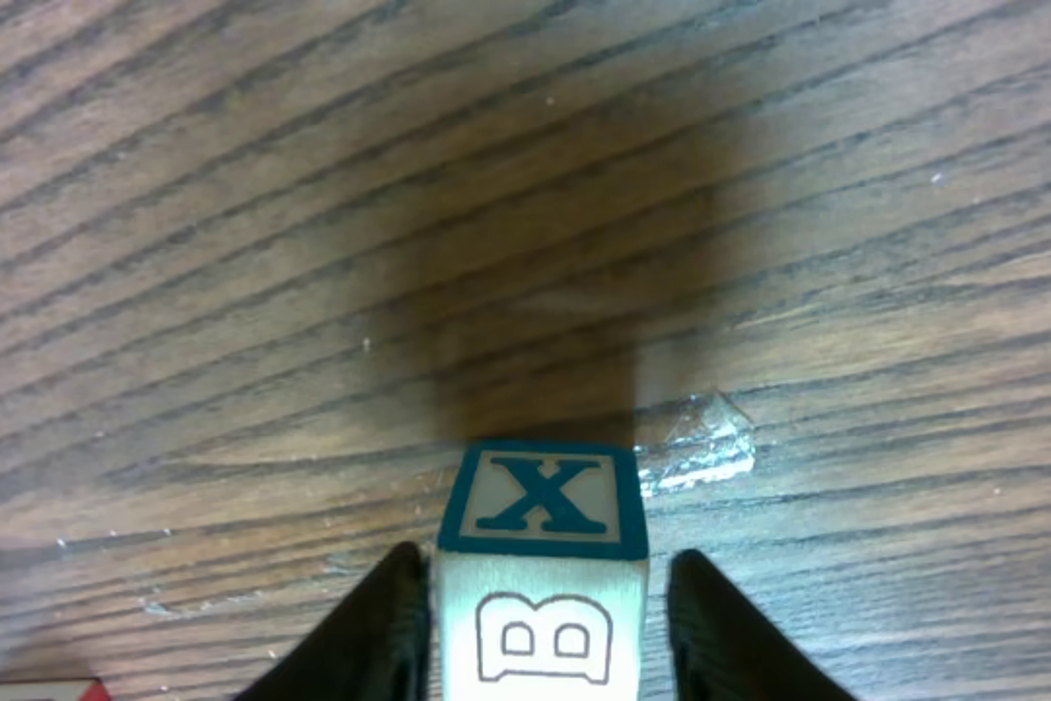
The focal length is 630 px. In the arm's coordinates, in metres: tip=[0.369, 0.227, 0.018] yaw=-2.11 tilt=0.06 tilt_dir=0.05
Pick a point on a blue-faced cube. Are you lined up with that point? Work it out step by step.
Blue-faced cube: pixel (542, 546)
Where the gripper would land: (563, 579)
Gap right in the image ~ -0.003 m
Gap up in the image ~ 0.012 m
Image right, in the arm's axes = (cos(yaw), sin(yaw)) = (cos(-2.11), sin(-2.11)) = (-0.513, -0.858)
Image up, in the arm's axes = (-sin(yaw), cos(yaw)) = (0.858, -0.513)
Move = gap right * image right + gap up * image up = -0.003 * (-0.513, -0.858) + 0.012 * (0.858, -0.513) = (0.012, -0.004) m
Goal = tip + move = (0.369, 0.227) + (0.012, -0.004) = (0.381, 0.223) m
Distance to move = sqrt(0.012**2 + (-0.004)**2) = 0.013 m
Lined up (within 0.02 m)? 0.013 < 0.02, so yes
